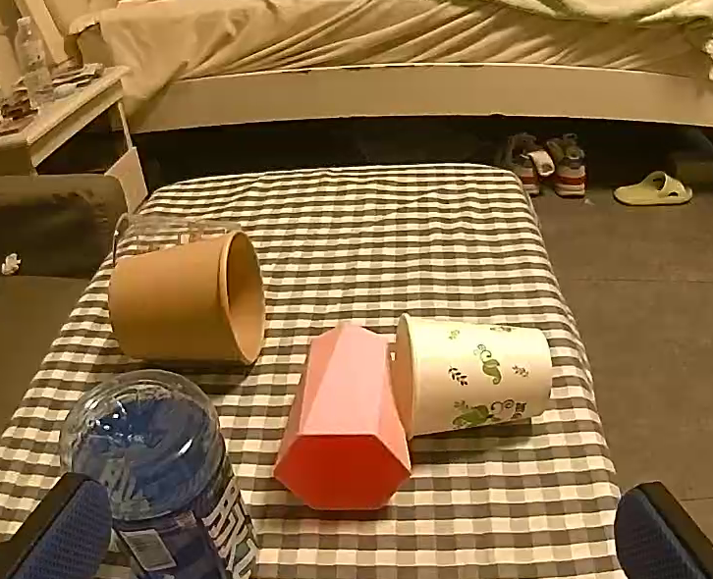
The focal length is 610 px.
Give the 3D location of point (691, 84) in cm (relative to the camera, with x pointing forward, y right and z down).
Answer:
(132.9, 86.2, -53.5)

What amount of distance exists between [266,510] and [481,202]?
14.41 inches

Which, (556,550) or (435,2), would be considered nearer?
(556,550)

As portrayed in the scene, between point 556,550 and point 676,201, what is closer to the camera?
point 556,550

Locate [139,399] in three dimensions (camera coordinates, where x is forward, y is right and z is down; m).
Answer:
(0.251, -0.095, 0.048)

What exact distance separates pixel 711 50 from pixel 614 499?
140.7 cm

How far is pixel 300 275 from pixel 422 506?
239 mm

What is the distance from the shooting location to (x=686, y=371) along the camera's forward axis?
40.69 inches

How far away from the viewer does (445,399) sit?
310 mm

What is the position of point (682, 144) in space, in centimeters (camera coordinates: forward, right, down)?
(172.3, 105.1, -47.6)

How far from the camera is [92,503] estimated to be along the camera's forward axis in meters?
0.099

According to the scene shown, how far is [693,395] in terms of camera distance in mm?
986

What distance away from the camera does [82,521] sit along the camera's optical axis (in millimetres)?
94

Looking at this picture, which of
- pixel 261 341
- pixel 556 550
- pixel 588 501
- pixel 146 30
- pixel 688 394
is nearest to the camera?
pixel 556 550

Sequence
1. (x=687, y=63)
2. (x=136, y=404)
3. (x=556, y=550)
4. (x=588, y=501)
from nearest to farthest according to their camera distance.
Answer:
(x=136, y=404) < (x=556, y=550) < (x=588, y=501) < (x=687, y=63)

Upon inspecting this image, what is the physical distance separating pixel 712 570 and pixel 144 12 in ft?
5.611

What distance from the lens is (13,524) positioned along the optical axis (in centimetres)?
30.5

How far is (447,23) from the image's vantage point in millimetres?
1362

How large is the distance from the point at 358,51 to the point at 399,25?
12.1 cm

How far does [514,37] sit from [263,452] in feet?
4.303

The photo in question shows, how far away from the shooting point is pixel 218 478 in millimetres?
244

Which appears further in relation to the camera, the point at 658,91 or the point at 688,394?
the point at 658,91

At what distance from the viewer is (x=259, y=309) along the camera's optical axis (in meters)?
0.436
